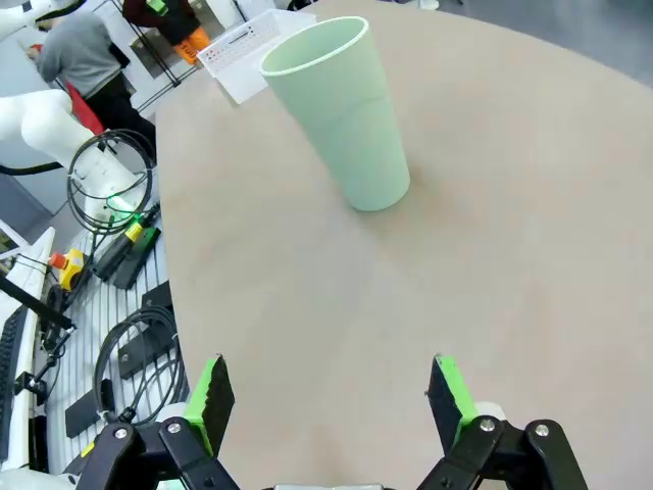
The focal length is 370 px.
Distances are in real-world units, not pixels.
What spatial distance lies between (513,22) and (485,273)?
2698 millimetres

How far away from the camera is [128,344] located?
57.2 cm

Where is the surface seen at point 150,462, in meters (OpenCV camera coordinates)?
(-0.050, 0.058, 0.085)

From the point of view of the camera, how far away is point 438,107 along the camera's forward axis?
0.389 m

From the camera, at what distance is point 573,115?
0.999 feet

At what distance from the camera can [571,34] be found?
1.721 meters

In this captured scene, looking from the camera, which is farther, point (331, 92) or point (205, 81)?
point (205, 81)

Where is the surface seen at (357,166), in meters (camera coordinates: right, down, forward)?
(0.023, -0.073, 0.290)

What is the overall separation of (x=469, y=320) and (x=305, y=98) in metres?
0.190

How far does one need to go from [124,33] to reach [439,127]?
402.4 cm

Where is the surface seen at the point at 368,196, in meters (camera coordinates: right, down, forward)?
(0.036, -0.055, 0.321)

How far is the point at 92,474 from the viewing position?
0.216 ft

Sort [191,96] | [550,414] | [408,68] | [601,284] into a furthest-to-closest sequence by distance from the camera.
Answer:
[191,96] → [408,68] → [601,284] → [550,414]

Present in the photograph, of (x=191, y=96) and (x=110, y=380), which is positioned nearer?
(x=110, y=380)

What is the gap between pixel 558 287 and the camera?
0.745 ft

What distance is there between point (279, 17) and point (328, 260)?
711 millimetres

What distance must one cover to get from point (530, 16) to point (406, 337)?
9.429 feet

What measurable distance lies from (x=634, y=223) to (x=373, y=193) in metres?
0.227

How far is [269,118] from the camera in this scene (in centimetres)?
53.0

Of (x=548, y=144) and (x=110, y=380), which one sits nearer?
(x=548, y=144)

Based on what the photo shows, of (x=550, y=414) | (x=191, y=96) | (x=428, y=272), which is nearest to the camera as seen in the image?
(x=550, y=414)

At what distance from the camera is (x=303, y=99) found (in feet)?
0.776

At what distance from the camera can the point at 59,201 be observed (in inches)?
145.13
